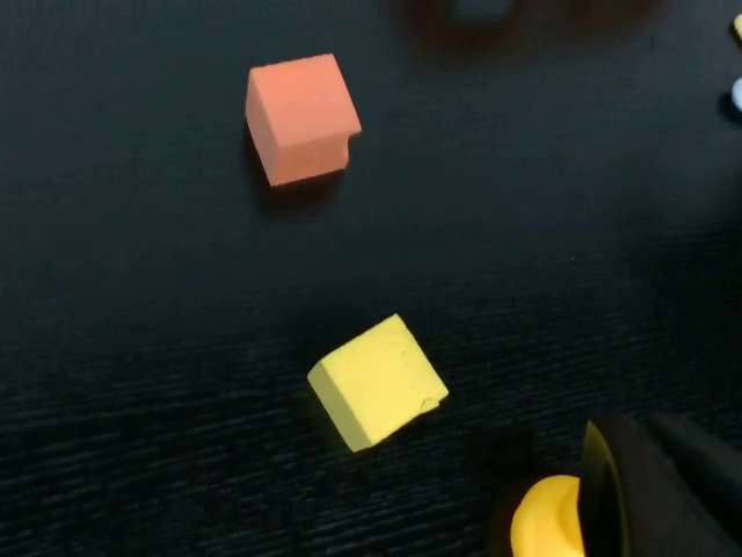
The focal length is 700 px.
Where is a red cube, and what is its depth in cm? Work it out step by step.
Location: (303, 117)
Edge pixels: (288, 61), (316, 175)
Span in pixels = sqrt((316 - 288)**2 + (175 - 61)**2) = 117 px
Physical span ~ 5.0 cm
Distance = focal length * physical span / span in pixels = 700 * 5.0 / 117 = 29.9 cm
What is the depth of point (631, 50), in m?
0.388
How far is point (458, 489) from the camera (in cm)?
28.9
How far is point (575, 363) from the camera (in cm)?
31.9
